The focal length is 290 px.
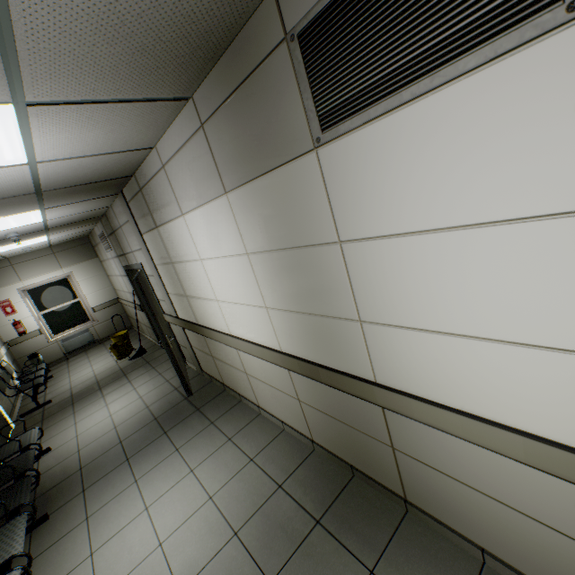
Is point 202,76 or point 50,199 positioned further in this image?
point 50,199

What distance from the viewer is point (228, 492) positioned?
2779 millimetres

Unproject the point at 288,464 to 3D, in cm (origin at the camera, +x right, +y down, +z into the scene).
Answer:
(1, 177, 287)

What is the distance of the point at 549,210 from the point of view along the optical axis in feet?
3.02

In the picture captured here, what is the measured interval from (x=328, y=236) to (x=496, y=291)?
33.3 inches

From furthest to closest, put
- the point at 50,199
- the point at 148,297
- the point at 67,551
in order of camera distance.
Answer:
the point at 148,297 → the point at 50,199 → the point at 67,551

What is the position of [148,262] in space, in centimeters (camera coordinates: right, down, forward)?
(-231, -41, 479)

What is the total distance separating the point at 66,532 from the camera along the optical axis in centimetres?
292

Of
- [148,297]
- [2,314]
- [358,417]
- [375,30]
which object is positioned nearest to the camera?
[375,30]

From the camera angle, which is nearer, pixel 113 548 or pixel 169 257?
pixel 113 548

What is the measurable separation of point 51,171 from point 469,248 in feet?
10.9

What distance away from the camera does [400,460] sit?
2012 millimetres

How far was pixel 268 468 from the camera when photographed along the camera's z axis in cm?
290

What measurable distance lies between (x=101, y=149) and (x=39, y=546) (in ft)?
12.7

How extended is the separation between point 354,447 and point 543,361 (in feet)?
5.64

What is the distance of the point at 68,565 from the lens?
2580mm

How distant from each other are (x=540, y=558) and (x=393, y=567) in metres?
0.85

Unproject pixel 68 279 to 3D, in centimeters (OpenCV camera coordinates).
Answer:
(-681, -24, 895)

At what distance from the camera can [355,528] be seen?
216cm

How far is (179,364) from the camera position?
451cm

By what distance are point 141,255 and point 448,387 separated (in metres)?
5.05

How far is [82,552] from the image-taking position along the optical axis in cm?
266
